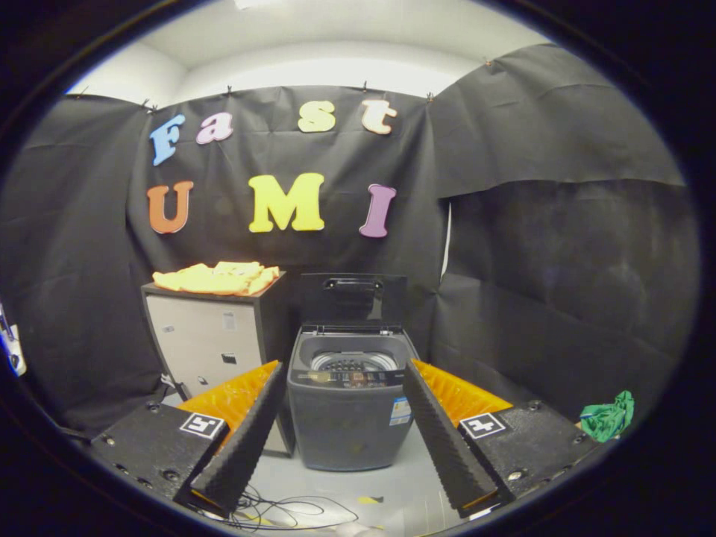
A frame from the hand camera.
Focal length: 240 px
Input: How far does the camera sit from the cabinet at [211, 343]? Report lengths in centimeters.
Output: 52.6
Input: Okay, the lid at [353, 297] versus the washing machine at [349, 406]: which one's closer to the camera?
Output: washing machine
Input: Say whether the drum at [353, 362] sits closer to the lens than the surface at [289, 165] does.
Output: Yes
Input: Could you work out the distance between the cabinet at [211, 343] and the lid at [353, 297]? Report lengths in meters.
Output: 0.471
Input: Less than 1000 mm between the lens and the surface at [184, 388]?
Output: Yes
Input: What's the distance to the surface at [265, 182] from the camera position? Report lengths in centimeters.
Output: 101.0
